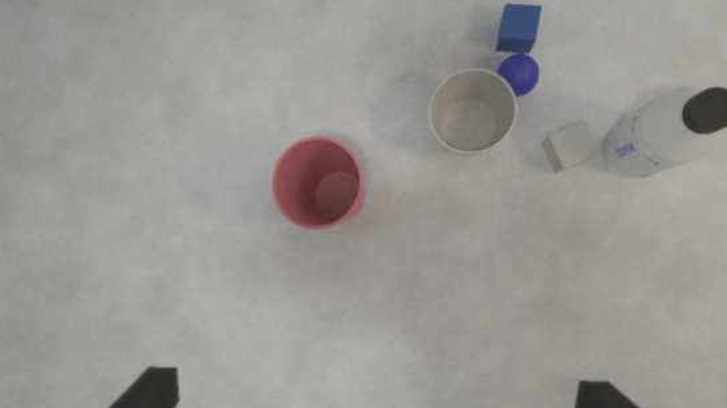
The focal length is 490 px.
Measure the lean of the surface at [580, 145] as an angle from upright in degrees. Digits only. 90
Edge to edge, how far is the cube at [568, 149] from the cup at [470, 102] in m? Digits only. 0.037
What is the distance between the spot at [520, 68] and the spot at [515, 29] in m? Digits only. 0.040
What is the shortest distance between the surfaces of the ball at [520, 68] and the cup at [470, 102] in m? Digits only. 0.010
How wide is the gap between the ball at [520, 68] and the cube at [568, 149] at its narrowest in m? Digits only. 0.048
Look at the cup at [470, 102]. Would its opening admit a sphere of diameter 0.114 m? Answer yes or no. no
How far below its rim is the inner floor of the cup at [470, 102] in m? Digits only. 0.053
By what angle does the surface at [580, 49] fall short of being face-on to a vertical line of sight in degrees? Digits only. 0
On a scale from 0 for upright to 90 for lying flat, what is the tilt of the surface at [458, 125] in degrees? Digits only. 90
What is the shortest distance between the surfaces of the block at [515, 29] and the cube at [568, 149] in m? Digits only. 0.088
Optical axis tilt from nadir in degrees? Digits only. 9
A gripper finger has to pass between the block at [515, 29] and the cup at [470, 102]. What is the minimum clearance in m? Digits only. 0.045
